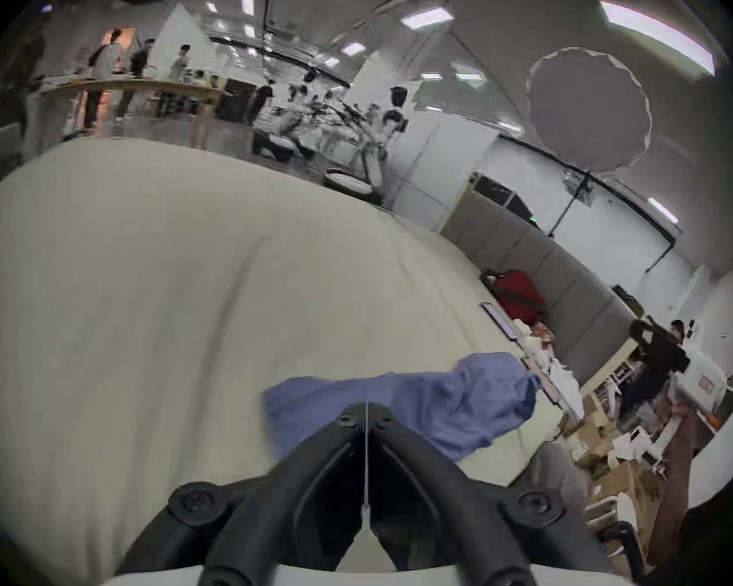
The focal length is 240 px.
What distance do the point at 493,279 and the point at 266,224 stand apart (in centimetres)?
90.8

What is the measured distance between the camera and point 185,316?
204 mm

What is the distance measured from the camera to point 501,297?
86.2 centimetres

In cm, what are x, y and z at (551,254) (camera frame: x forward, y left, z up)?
(80.9, -77.7, 17.1)

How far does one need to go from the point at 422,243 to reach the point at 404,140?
336.3 cm

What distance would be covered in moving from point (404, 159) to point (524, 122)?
589.8 centimetres

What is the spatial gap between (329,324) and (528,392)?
1.069ft

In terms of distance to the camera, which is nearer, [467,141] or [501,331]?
[501,331]

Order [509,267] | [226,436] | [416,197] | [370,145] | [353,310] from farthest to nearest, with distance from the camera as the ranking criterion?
[416,197], [370,145], [509,267], [353,310], [226,436]

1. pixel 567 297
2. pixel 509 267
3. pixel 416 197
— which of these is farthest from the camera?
pixel 416 197

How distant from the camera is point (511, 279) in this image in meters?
0.873

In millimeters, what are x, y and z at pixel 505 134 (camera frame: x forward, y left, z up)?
(5854, -4510, 5226)

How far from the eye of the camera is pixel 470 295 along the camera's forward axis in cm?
73.7

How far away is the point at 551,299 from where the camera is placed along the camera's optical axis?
78.6 centimetres

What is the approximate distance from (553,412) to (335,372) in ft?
1.817

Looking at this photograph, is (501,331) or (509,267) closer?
(501,331)

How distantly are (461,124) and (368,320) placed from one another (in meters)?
3.379

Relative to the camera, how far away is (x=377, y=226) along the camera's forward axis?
835mm

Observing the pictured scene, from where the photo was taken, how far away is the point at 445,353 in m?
0.397

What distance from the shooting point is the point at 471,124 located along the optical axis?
240.2 centimetres

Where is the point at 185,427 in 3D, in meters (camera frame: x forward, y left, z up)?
(0.129, 0.138, -0.101)

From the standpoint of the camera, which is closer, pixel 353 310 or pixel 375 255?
pixel 353 310

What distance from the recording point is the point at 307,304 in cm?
32.1
